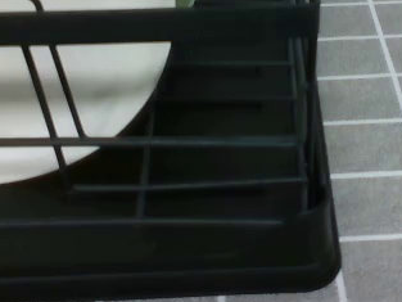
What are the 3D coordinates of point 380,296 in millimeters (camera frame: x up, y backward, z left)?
(-59, -314, -73)

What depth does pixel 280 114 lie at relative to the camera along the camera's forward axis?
39.8 cm

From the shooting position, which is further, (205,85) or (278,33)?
(205,85)

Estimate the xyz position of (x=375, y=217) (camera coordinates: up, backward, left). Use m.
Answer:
(-0.030, -0.348, -0.079)

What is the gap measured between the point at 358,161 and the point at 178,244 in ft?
0.361

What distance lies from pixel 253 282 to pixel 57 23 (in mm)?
130

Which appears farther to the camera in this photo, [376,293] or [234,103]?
[234,103]

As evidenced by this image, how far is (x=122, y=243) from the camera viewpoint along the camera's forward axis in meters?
0.315

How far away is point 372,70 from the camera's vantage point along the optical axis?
0.434 meters

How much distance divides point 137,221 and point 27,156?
7.0cm

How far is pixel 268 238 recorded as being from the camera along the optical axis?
12.30 inches

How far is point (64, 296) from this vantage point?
0.325m

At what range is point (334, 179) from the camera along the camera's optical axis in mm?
369

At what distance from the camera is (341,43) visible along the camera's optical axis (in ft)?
1.493

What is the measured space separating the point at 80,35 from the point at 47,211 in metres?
0.104

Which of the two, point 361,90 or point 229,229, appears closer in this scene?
point 229,229

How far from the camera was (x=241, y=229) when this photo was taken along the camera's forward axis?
1.016 feet

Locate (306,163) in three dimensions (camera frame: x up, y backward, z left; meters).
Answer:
(-0.006, -0.345, -0.047)

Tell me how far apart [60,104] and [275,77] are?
0.407ft

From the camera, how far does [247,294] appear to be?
0.321 meters

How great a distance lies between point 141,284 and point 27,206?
67 millimetres
